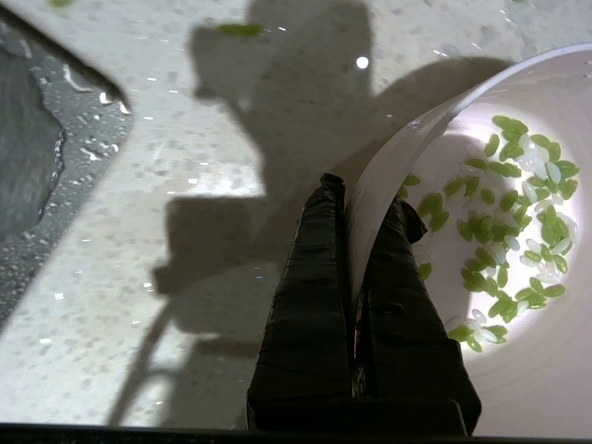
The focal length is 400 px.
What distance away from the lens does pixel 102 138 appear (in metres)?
0.16

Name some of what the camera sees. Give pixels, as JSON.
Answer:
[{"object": "small pink bowl", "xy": [590, 246]}]

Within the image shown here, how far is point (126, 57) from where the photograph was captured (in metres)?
0.16

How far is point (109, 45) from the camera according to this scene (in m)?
0.15

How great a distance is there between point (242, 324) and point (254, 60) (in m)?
0.11

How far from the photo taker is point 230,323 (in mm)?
176

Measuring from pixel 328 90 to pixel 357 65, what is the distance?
0.02 m

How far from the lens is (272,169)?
6.54 inches

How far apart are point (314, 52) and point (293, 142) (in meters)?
0.04

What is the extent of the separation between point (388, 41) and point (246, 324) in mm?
133

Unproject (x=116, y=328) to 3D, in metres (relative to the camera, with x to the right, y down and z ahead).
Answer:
(-0.076, 0.045, 0.171)

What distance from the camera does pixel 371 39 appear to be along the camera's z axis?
0.16 m

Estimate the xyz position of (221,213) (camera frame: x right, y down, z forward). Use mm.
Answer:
(-31, -3, 168)

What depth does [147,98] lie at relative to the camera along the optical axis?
15.9 cm

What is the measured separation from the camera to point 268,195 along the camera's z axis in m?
0.17
